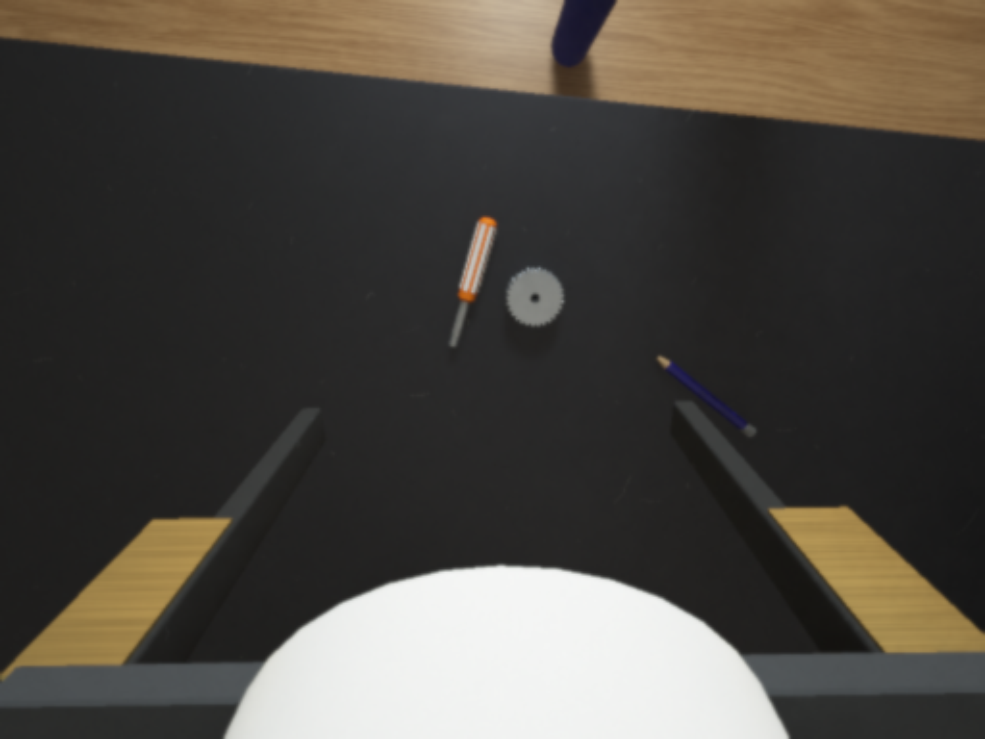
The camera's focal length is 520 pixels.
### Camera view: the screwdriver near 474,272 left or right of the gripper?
Left

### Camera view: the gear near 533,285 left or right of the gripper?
Right

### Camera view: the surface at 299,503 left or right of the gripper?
Left

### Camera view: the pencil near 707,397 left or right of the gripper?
Right

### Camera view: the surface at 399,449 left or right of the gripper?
Left

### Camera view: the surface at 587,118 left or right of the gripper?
Right

